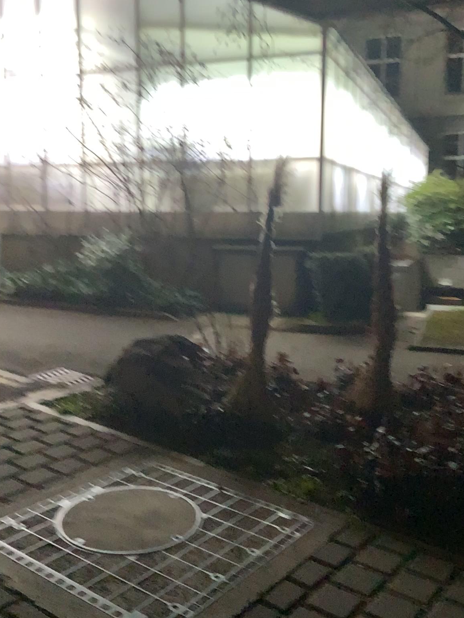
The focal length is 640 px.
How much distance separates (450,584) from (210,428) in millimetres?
1909

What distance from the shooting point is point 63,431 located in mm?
4124

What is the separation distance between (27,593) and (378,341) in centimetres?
275

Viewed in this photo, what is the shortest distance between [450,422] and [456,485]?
335mm

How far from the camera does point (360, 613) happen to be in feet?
7.86

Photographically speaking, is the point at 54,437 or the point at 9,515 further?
the point at 54,437

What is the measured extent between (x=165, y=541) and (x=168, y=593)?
0.38 m

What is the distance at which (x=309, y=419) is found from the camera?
13.9 ft

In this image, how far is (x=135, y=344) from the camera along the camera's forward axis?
183 inches

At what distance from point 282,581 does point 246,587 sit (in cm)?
16

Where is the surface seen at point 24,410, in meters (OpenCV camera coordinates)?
(-1.43, 0.70, 4.43)

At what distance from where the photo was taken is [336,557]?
2.79 metres

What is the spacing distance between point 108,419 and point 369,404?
1760 mm

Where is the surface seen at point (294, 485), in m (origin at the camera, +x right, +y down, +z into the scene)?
(0.34, 0.97, 3.51)

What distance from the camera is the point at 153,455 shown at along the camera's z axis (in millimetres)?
3829

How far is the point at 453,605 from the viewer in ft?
8.11

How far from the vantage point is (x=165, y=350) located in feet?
14.9

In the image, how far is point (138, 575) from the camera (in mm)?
2570

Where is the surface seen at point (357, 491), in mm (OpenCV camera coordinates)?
(644, 938, 3276)
